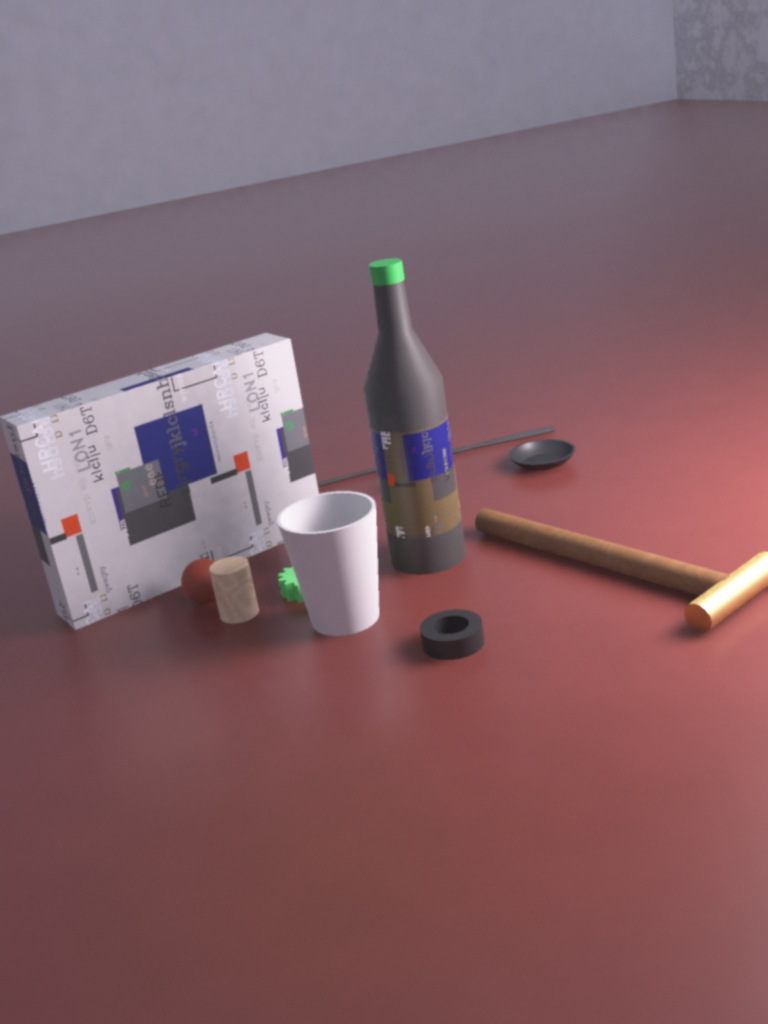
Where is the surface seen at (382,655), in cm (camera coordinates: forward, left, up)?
(101.9, 0.1, -12.5)

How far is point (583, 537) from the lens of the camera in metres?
1.11

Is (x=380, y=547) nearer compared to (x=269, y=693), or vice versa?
(x=269, y=693)

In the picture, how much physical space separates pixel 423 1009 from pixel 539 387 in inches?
42.60

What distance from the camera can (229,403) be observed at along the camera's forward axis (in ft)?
3.89

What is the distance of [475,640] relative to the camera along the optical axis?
1.00 metres

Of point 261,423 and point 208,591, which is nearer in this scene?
point 208,591

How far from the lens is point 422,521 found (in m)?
1.13

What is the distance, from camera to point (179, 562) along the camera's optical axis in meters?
1.20

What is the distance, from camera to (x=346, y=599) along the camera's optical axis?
1.04 metres

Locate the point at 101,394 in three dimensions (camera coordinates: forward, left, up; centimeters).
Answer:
(112.1, 27.1, 11.3)

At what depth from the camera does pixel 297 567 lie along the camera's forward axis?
1.04m

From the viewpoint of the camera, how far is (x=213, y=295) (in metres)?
2.50

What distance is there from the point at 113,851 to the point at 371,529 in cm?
35.5

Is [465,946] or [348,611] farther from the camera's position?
[348,611]

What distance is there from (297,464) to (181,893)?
568 mm

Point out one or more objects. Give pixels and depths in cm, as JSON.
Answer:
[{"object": "bowl", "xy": [542, 454], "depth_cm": 138.1}]

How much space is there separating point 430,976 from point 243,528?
635mm
